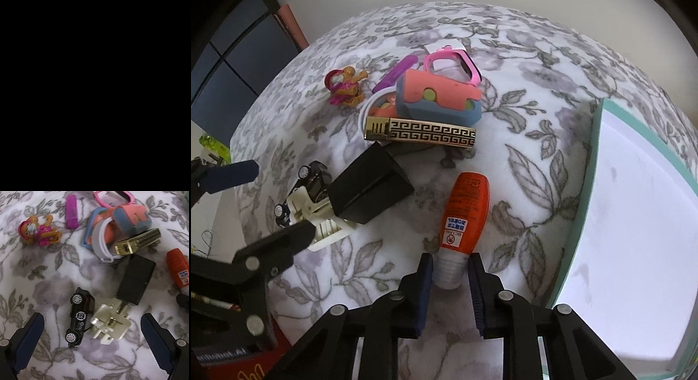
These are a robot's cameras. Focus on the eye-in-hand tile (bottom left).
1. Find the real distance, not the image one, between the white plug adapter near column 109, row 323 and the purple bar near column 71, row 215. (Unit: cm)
Straight line: 17.6 centimetres.
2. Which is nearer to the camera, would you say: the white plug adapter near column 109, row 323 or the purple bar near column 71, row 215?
The white plug adapter, I think.
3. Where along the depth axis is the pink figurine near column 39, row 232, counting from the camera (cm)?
Its depth is about 19.0 centimetres.
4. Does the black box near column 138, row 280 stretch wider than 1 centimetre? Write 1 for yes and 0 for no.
1
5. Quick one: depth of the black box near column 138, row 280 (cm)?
Looks like 13.7 centimetres.
